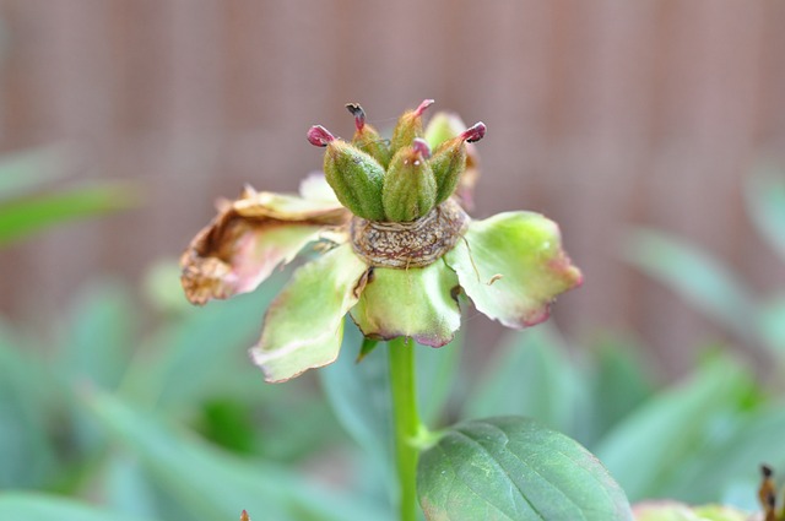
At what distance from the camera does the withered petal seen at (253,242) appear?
10.5 inches
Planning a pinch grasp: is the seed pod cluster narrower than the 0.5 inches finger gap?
no
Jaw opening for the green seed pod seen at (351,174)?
0.3 inches
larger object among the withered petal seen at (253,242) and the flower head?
the flower head
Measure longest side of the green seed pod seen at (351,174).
0.7 inches
